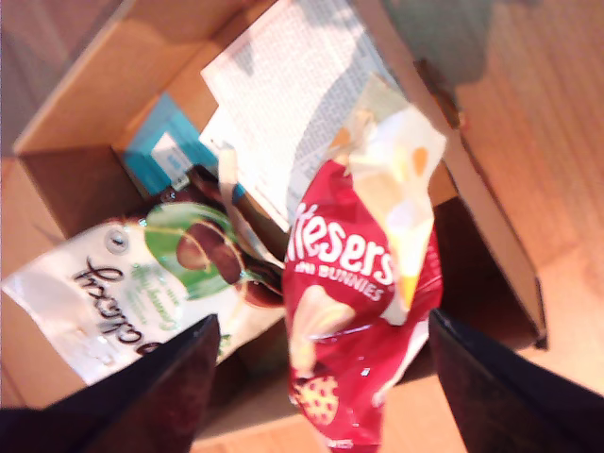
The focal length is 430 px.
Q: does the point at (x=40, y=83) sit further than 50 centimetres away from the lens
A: No.
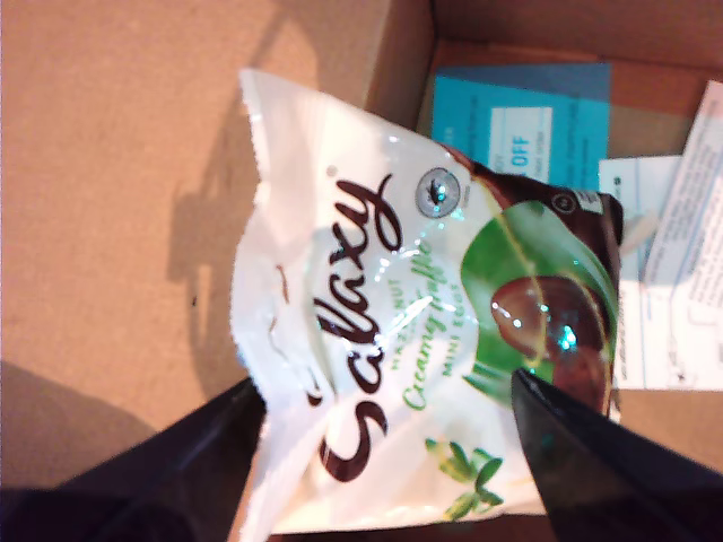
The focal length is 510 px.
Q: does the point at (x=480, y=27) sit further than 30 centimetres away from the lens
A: No.
